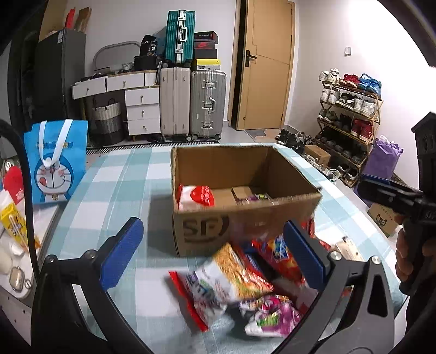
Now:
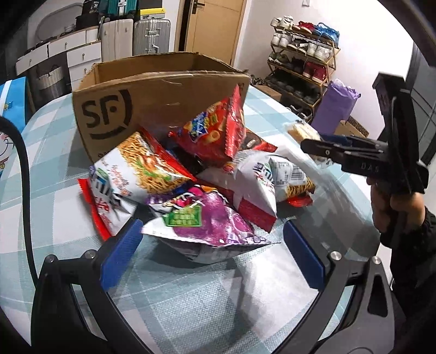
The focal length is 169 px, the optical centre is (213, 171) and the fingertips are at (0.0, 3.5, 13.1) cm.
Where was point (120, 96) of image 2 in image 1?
[220, 219]
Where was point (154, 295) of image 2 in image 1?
out of view
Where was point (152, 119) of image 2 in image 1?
[241, 232]
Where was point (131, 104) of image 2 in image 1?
[228, 224]
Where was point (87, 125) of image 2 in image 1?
[184, 234]
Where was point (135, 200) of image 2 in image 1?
[229, 303]
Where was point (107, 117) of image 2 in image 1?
[205, 231]
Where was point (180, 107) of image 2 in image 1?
[265, 225]
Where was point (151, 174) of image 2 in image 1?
[246, 290]
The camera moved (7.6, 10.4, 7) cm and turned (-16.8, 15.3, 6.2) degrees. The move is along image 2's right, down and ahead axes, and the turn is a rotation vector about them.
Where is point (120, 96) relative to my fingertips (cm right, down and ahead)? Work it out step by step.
Match in image 1: (220, 219)
Lens distortion: too large to triangulate
Depth by eye ≈ 19.1 cm
Right of the camera ≈ -13.0 cm
Down from the camera ≈ -10.5 cm
Offset = (right, down, depth) - fingertips = (-13.0, -10.5, 19.1) - (0.0, 3.5, 13.1) = (-13.0, -14.0, 6.0) cm
Would closing now pinch that exact spot? no
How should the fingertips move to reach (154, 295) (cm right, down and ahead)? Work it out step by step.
Match in image 1: out of view, so can't triangulate
Depth by eye ≈ 15.8 cm
Right of the camera ≈ -7.3 cm
Down from the camera ≈ 15.4 cm
Offset = (right, down, depth) - fingertips = (-7.3, 15.4, 15.8) - (0.0, 3.5, 13.1) = (-7.3, 11.9, 2.7) cm
Would closing now pinch that exact spot? no
